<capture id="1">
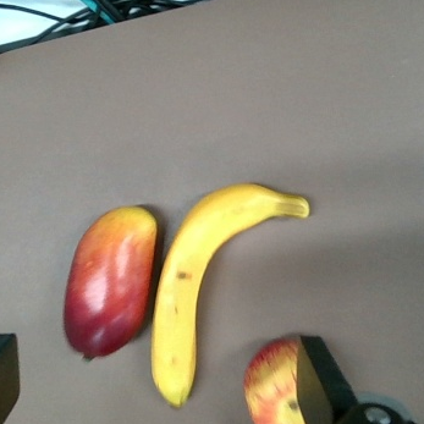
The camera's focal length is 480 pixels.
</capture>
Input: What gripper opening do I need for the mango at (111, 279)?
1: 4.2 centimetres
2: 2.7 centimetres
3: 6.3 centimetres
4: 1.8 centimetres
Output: 3
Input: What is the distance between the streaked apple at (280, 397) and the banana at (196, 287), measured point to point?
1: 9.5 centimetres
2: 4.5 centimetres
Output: 1
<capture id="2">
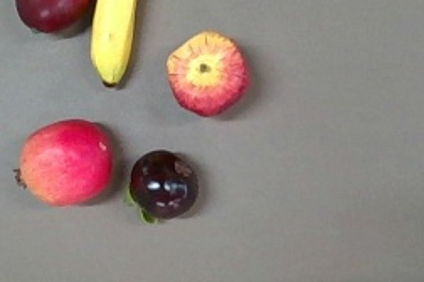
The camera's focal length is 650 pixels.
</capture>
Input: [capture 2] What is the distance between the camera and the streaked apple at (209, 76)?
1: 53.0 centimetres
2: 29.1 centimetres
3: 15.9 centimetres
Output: 1
